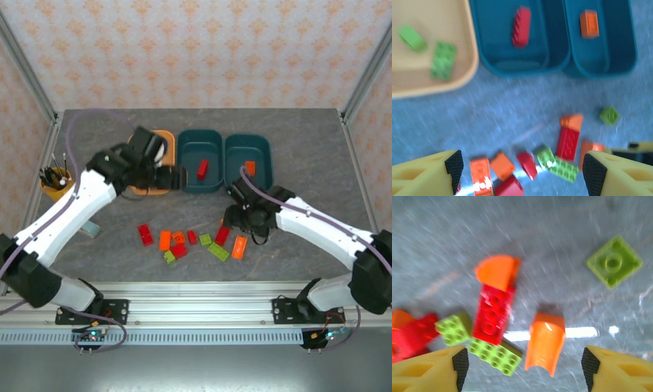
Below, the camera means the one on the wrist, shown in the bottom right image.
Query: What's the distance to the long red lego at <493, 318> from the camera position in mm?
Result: 168
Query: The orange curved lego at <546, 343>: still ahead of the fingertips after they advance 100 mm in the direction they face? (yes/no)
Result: no
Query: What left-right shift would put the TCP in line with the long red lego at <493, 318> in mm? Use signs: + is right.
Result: -33
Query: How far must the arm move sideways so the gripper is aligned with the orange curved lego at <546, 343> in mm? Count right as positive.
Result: 21
